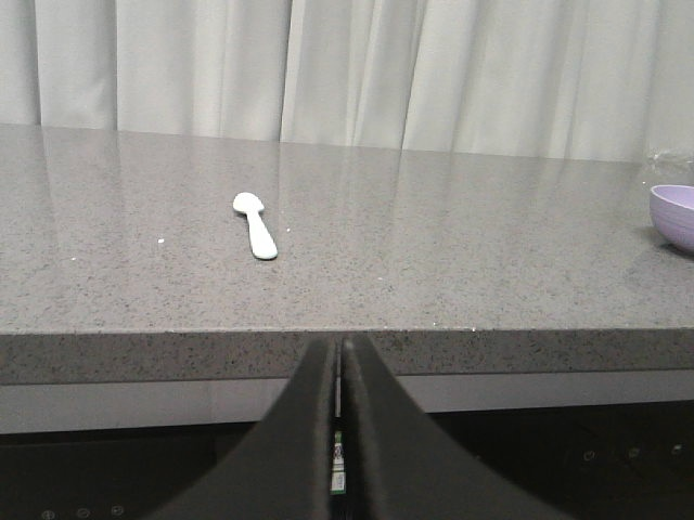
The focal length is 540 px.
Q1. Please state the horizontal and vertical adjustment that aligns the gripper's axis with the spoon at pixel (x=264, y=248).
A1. left 58 mm, down 114 mm

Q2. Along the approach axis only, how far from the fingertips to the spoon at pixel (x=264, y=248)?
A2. 342 mm

